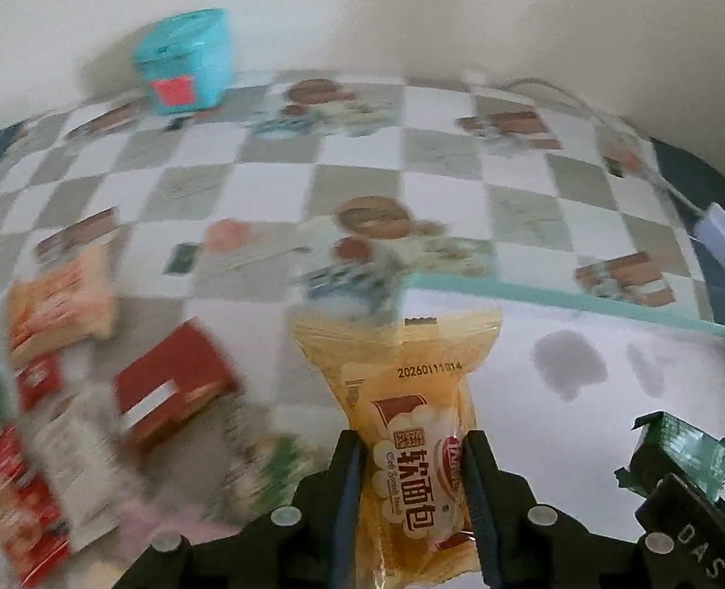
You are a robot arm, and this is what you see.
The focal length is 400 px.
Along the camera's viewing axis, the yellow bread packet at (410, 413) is 10.9 cm out.
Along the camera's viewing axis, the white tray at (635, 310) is 21.7 cm out.
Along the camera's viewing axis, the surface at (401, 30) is 33.7 cm out.
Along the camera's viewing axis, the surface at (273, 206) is 27.7 cm out.
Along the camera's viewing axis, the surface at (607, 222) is 28.8 cm out.
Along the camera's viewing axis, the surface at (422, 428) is 10.7 cm out.
